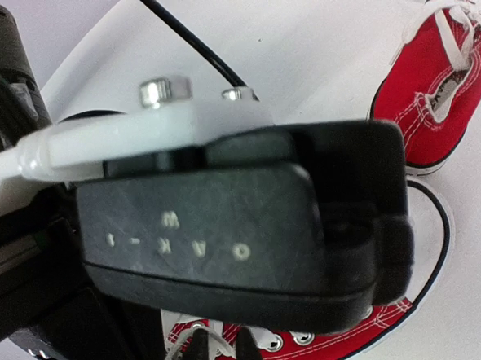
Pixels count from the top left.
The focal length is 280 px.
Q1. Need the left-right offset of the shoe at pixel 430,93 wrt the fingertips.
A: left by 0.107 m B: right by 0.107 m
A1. B

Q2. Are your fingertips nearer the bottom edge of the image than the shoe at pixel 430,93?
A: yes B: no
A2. A

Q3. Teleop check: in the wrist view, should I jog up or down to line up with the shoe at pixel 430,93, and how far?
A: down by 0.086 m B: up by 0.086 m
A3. B

